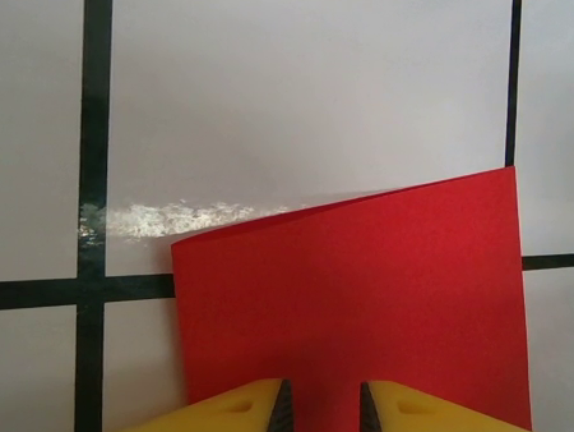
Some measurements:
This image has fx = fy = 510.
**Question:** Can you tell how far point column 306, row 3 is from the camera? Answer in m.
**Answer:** 0.095 m.

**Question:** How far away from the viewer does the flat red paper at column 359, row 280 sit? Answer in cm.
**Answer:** 10.4 cm.

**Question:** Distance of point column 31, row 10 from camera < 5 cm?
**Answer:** Nope.

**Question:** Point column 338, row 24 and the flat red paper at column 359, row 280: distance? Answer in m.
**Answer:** 0.051 m.

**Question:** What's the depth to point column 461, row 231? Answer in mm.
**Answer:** 119 mm.

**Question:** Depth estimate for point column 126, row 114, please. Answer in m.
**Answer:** 0.080 m.

